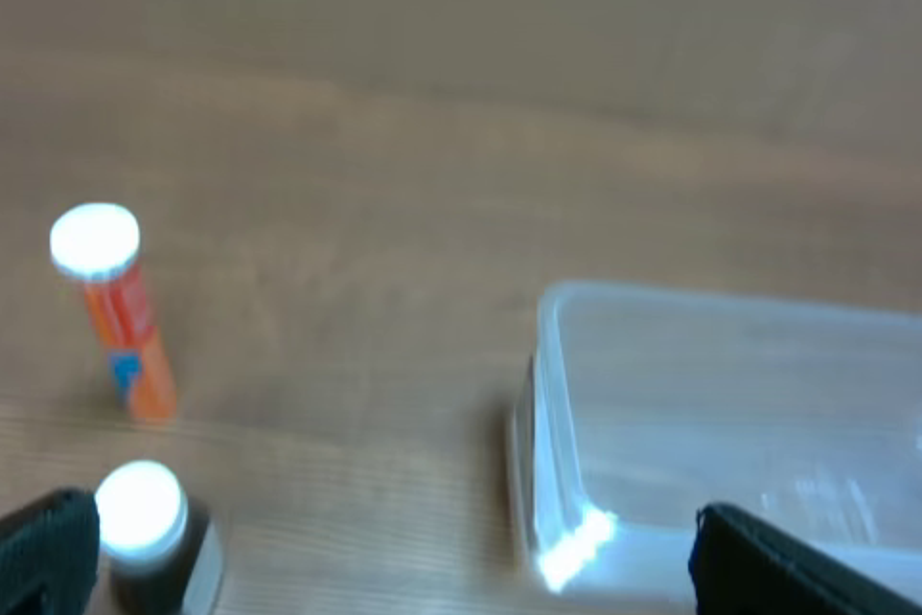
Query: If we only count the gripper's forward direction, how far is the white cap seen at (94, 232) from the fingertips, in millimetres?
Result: 173 mm forward.
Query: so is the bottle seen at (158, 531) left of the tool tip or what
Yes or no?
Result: yes
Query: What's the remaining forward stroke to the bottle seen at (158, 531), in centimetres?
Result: 8.3 cm or so.
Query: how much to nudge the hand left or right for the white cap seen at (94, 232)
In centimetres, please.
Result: For the white cap seen at (94, 232): 12.3 cm left.
